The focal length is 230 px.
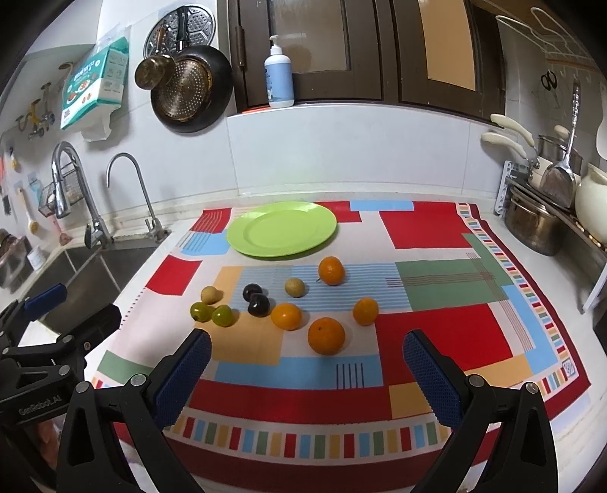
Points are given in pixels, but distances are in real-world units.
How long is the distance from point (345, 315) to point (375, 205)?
33.0cm

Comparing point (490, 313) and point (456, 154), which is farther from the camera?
point (456, 154)

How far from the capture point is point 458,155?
1.488 ft

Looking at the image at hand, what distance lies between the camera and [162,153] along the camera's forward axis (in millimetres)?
493

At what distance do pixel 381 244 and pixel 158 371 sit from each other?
1.330ft

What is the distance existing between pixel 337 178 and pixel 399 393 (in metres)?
0.470

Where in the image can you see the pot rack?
(557, 209)

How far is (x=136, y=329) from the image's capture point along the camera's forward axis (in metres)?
0.278

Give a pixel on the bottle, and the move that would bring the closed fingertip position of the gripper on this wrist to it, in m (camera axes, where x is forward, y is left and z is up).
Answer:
[279, 76], offset (0.260, 0.062, 0.438)

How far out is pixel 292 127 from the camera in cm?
46.0

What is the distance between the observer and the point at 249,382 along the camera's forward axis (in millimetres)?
224

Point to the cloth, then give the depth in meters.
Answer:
(436, 334), 0.251 meters

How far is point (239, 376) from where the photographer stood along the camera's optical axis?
0.229 metres

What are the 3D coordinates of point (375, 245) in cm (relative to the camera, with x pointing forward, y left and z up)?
(41.5, -12.6, 2.7)

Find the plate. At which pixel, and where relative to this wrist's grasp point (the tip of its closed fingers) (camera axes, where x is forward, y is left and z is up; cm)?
(282, 229), offset (34.6, 5.2, 10.1)

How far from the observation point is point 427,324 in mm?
266

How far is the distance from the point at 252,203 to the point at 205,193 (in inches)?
5.46

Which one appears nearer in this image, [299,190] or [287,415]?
[287,415]

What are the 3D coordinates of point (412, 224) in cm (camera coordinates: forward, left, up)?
(46.8, -23.1, 8.0)

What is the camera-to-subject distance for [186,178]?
21.30 inches

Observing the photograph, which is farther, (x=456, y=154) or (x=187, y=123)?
(x=456, y=154)

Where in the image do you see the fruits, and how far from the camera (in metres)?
(288, 308), 0.273 metres
